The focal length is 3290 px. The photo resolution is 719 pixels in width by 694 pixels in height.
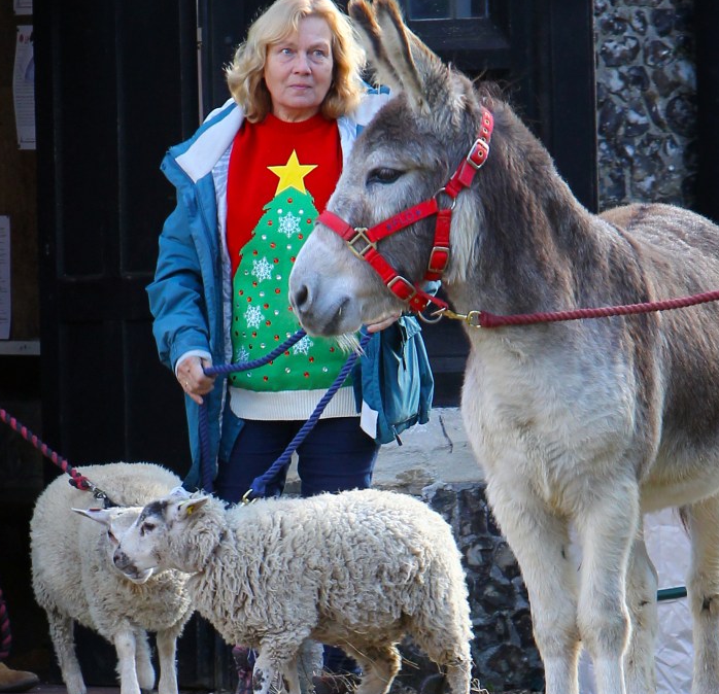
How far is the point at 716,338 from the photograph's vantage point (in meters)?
9.73

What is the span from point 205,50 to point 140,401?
63.6 inches

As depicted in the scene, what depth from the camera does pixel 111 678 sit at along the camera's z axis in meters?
13.8

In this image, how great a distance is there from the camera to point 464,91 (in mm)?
8406

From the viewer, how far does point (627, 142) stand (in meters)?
18.2

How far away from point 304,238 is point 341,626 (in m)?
1.21

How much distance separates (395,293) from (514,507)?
81 cm

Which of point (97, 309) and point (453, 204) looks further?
point (97, 309)

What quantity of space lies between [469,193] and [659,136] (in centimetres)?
1019

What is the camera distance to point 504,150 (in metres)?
8.44

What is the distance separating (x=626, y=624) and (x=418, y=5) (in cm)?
570

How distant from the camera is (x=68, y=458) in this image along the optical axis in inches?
558

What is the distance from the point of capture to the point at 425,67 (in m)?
8.22

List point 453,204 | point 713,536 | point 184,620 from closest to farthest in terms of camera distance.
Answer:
point 453,204, point 713,536, point 184,620

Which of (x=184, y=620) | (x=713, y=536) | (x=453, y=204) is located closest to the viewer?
(x=453, y=204)

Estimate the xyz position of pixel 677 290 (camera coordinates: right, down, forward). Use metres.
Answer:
(0.91, -0.16, 9.48)

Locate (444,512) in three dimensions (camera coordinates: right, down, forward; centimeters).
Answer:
(33, 65, 1286)

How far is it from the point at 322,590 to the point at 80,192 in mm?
4388

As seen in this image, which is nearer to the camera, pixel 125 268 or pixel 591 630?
pixel 591 630

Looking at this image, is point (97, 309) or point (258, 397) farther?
point (97, 309)

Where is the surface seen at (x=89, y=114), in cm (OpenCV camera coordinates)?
(-114, -98, 1392)

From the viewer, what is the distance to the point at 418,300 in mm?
8288

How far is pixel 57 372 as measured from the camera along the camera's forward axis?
14.1 m
